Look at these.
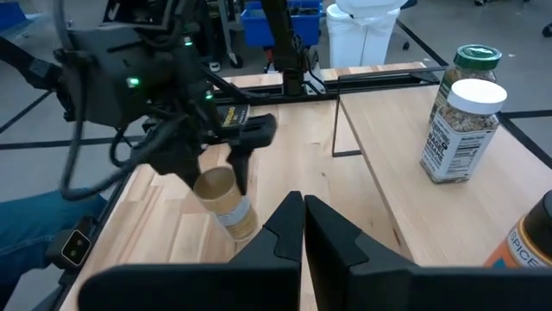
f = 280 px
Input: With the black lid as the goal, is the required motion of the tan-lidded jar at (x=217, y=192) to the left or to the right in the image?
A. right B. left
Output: A
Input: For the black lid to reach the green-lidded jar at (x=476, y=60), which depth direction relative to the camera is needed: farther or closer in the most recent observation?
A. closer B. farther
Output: B
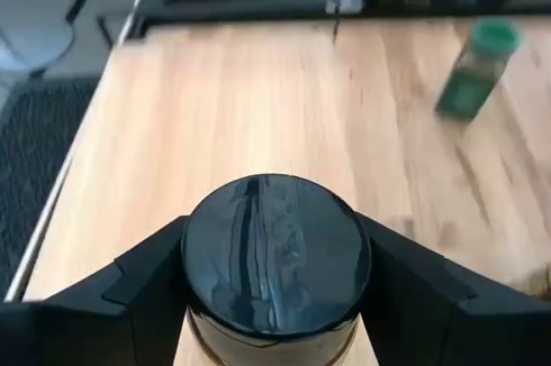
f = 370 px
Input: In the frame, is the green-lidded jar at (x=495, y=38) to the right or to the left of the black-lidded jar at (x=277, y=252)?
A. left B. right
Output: B
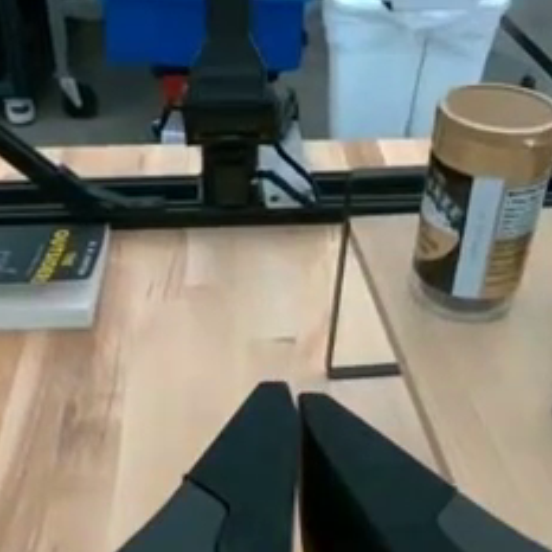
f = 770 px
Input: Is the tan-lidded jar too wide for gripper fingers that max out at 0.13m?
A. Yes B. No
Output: B
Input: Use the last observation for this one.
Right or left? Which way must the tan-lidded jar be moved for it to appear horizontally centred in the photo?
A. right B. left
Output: B
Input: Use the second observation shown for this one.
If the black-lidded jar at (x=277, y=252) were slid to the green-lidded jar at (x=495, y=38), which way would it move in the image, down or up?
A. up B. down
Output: A
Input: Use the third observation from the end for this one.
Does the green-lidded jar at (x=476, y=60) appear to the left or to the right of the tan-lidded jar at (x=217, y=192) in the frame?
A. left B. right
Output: B
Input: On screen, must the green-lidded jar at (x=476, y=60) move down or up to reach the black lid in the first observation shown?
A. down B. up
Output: A
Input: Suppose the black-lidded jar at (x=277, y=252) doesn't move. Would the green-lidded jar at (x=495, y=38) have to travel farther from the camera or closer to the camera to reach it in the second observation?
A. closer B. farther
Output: A
